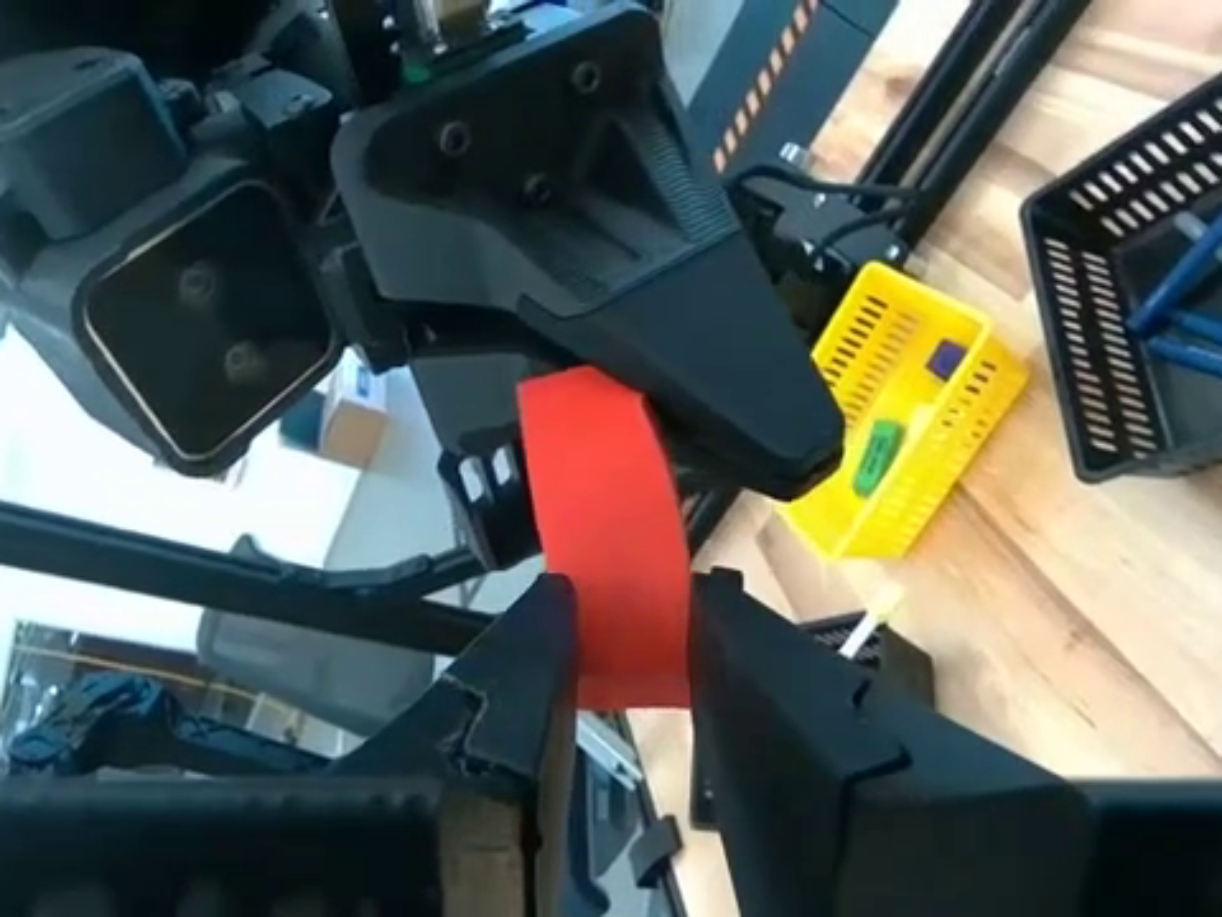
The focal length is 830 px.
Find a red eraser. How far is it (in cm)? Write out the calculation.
Position in the image: (609, 520)
Edges: (575, 371), (653, 706)
Span in the image = sqrt((653 - 575)**2 + (706 - 371)**2) = 344 px
Real span ~ 4.9 cm
Depth = focal length * real span / span in the image = 830 * 4.9 / 344 = 11.8 cm
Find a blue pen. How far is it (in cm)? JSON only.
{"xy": [1192, 266], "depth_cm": 36.5}
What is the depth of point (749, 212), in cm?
57.6
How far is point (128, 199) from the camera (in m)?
0.14
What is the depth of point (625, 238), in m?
0.12
